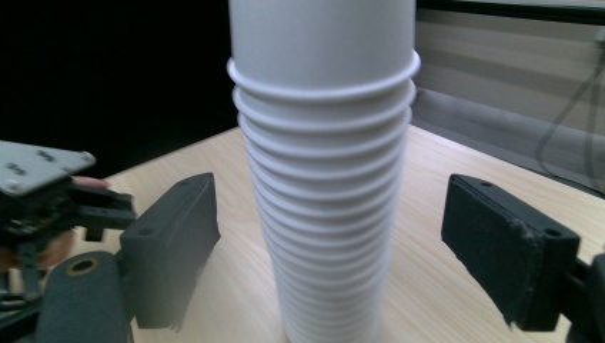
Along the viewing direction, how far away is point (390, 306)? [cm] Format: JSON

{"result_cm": 28.8}

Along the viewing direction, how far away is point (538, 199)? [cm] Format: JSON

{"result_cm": 38.7}

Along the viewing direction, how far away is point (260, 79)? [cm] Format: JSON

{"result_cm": 12.8}

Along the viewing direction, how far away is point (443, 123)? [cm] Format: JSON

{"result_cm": 171.7}

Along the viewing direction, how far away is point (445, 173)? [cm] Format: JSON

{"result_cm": 44.2}

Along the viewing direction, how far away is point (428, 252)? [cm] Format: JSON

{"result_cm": 33.5}

